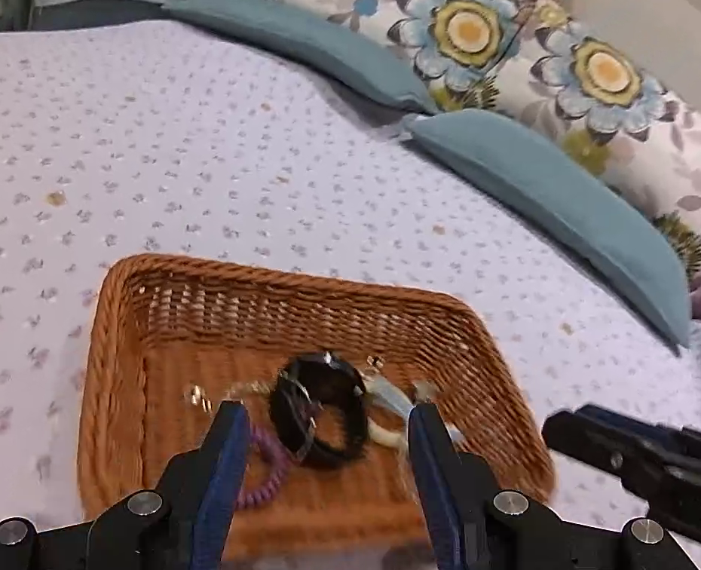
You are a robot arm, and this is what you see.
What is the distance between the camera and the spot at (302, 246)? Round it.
Roughly 47 cm.
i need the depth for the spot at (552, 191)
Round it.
Roughly 75 cm.
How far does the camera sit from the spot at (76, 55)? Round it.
Roughly 64 cm.
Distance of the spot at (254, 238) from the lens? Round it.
Roughly 45 cm.
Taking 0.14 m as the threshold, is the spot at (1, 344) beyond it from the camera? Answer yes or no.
Yes.
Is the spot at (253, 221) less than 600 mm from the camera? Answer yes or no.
Yes.
